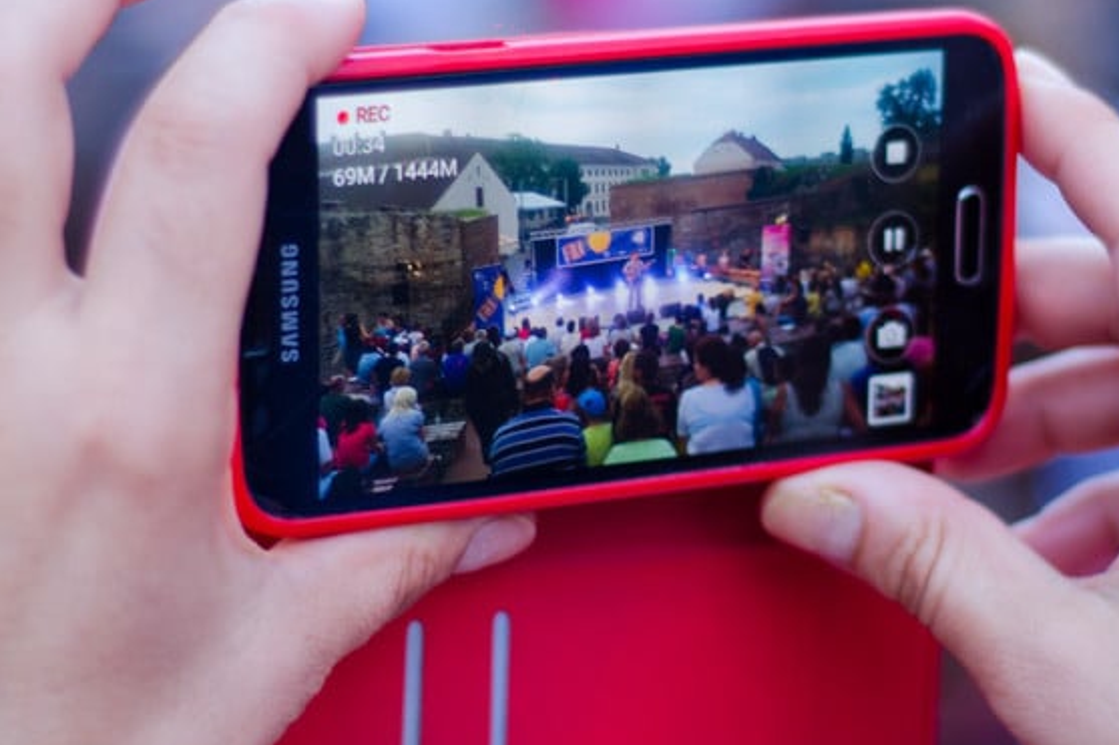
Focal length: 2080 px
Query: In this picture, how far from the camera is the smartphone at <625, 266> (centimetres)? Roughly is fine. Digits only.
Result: 38
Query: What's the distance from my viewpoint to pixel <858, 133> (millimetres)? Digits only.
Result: 390
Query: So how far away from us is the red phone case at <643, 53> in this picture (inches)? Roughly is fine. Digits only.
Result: 15
